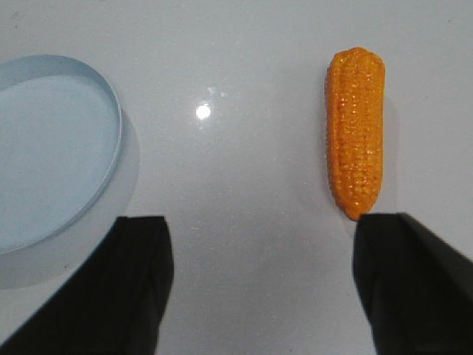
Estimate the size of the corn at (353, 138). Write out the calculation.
True span ≈ 13.2 cm
Opposite edges: (351, 218), (356, 47)
Span in pixels = sqrt((356 - 351)^2 + (218 - 47)^2) = 171 px
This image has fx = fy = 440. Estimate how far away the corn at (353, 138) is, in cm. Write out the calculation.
Depth = focal length * true span / span in pixels = 440 * 13.2 / 171 = 34.0 cm
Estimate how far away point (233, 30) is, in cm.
42.6
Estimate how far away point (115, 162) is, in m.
0.365
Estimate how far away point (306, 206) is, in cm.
33.6
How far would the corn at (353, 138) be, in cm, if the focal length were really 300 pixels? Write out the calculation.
Depth = focal length * true span / span in pixels = 300 * 13.2 / 171 = 23.2 cm
